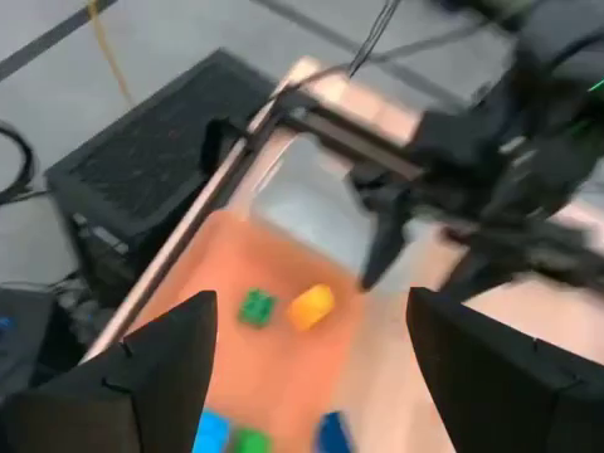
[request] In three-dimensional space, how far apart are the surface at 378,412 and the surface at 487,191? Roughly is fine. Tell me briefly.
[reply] They're about 274 millimeters apart.
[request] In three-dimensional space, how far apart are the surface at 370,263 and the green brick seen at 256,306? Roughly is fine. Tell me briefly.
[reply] They're about 163 millimeters apart.
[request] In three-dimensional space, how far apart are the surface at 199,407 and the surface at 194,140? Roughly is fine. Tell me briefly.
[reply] They're about 882 millimeters apart.
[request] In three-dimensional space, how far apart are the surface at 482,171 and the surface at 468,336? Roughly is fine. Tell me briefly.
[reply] They're about 230 millimeters apart.
